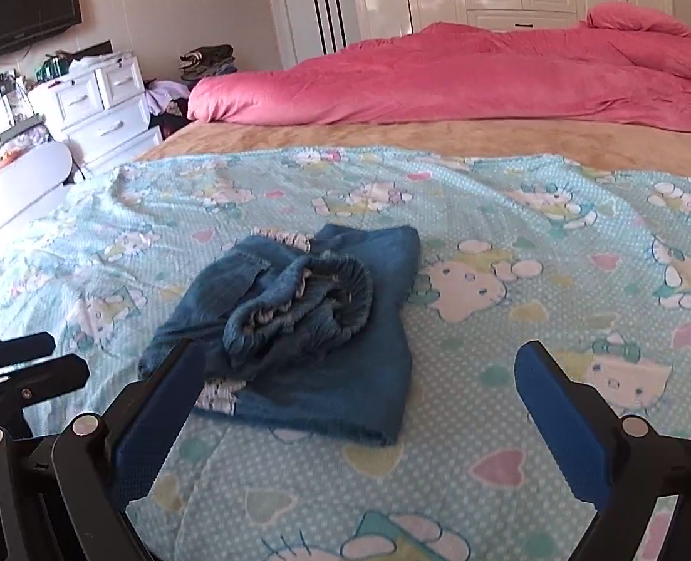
pants visible - Y
